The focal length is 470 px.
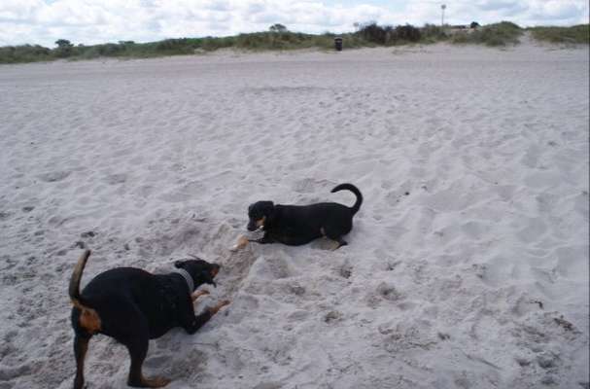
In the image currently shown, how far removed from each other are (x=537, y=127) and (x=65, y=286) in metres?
3.70

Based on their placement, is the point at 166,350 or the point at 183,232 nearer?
the point at 166,350

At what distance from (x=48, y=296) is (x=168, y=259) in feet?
3.12

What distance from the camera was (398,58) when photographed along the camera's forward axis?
1678 cm

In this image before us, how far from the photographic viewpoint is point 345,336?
117 inches

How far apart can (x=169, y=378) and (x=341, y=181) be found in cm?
319

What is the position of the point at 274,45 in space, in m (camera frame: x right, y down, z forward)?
(-0.98, -7.14, 22.39)

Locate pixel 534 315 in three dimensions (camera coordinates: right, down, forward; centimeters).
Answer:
(152, 77, 297)

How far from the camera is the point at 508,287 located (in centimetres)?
324

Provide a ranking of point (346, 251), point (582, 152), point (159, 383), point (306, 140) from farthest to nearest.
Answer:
point (306, 140), point (346, 251), point (159, 383), point (582, 152)

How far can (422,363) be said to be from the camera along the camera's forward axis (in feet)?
8.82

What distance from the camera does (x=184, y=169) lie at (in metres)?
6.04

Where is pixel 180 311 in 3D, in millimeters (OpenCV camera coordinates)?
(-748, 764, 3051)

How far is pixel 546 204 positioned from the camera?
284 centimetres

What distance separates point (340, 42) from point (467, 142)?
16555 mm

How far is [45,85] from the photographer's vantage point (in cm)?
1366

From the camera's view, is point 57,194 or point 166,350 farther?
point 57,194

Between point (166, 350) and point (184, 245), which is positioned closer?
point (166, 350)

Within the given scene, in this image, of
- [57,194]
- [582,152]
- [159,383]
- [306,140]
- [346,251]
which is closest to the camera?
[582,152]

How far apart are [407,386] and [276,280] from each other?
4.57ft

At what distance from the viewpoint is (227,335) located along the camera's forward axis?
10.1ft

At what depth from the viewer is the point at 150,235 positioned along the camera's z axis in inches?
174

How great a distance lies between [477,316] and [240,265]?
74.4 inches
